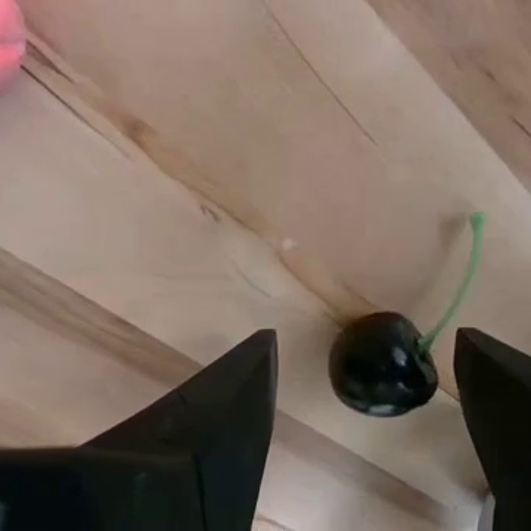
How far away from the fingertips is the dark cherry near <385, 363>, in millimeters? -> 7 mm
